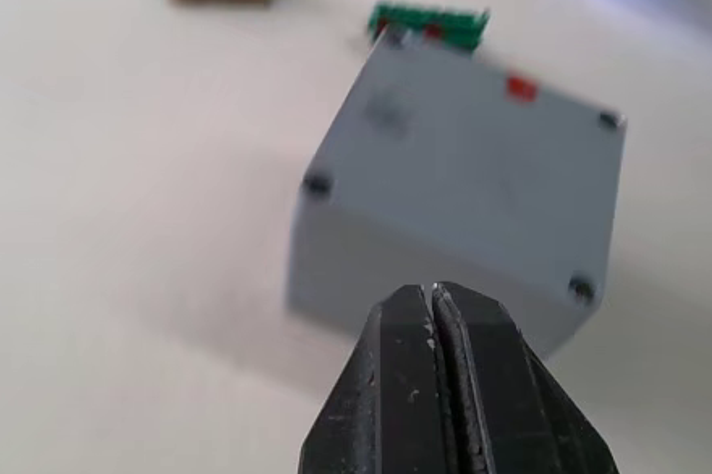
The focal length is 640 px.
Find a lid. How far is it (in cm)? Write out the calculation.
Position in the image: (491, 136)
Edge pixels: (342, 107), (613, 215)
Span in pixels = sqrt((613 - 342)**2 + (215 - 107)**2) = 292 px
Physical span ~ 7.7 cm
Distance from the camera = focal length * physical span / span in pixels = 640 * 7.7 / 292 = 16.9 cm
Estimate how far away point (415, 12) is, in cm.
26.0
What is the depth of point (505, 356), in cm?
7.1
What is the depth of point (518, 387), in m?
0.067
